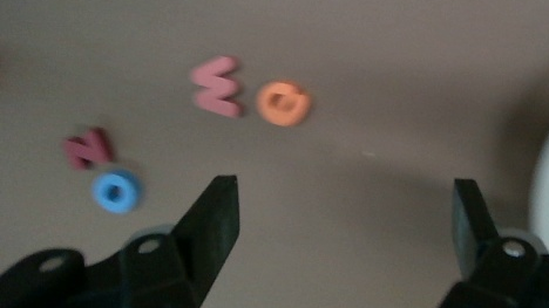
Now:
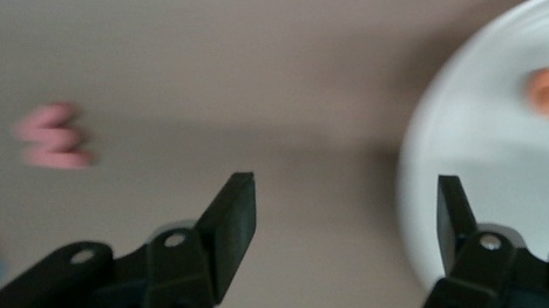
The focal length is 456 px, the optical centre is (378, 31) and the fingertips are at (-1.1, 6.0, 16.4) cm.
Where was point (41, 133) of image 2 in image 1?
[212, 80]
